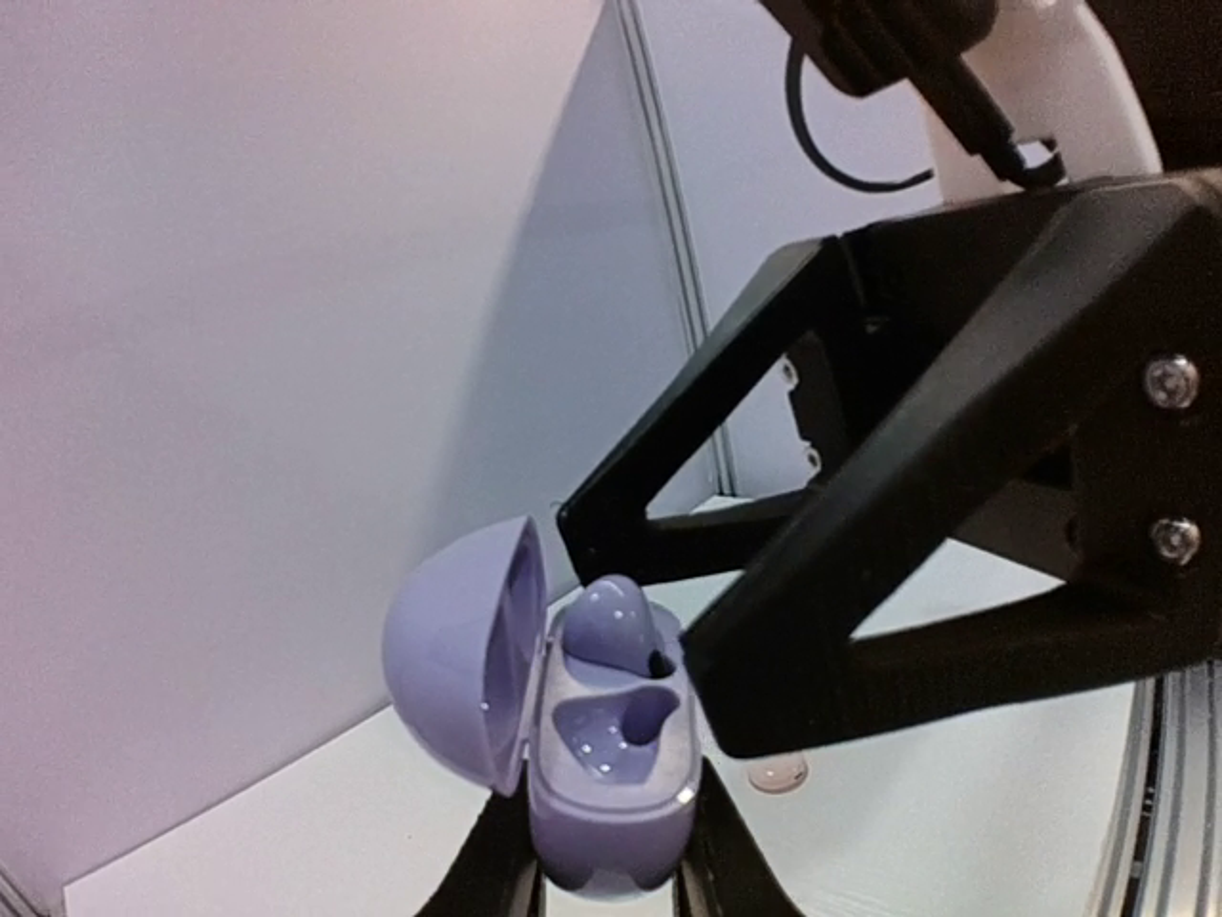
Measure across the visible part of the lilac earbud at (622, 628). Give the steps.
Real span ≈ 1.2 cm
Edges: (612, 667), (634, 583)
Span in the image = √((634 - 612)² + (667 - 583)²) = 87 px
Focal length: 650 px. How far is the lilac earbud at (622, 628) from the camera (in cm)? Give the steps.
Distance from the camera = focal length · real span / span in the image = 650 · 1.2 / 87 = 9.0 cm
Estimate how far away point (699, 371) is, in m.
0.11
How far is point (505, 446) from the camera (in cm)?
80.9
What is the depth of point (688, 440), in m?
0.11
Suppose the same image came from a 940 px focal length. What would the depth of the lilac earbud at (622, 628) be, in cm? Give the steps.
Distance from the camera = focal length · real span / span in the image = 940 · 1.2 / 87 = 13.0 cm
